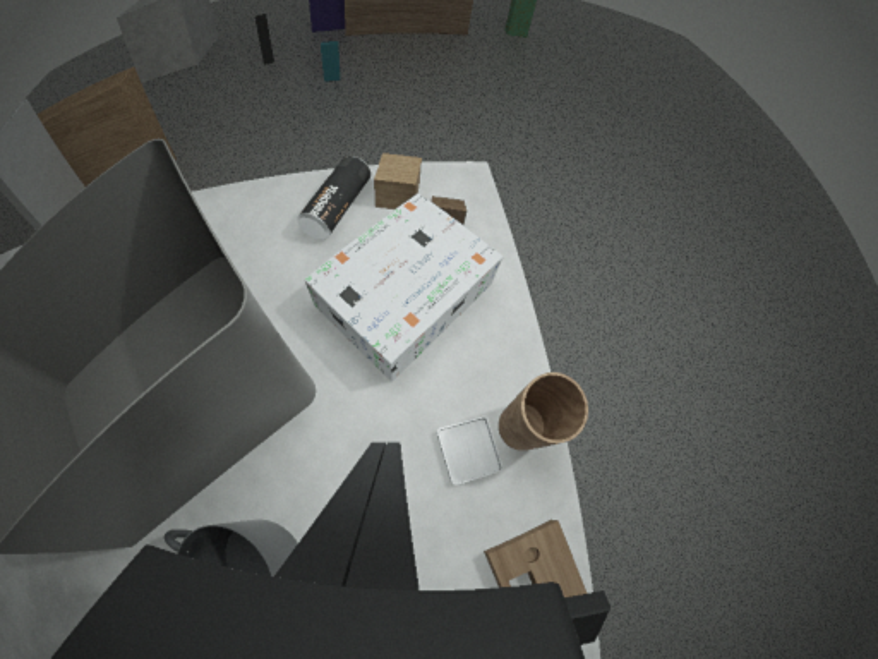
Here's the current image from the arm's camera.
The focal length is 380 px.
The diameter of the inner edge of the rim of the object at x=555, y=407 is 0.063 m.
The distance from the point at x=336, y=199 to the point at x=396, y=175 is 0.090 m.
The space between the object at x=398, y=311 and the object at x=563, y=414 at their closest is 0.115 m.
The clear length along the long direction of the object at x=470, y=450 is 0.063 m.
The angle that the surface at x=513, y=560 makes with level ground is 0°.
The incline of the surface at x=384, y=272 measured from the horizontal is 0°.
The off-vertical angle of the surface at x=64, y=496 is 0°.
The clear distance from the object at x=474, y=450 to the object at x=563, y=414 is 0.010 m.
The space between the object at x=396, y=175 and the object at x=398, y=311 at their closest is 0.025 m.
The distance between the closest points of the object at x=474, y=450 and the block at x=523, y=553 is 0.079 m.
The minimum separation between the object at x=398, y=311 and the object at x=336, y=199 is 0.060 m.
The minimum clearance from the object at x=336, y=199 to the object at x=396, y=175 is 0.016 m.
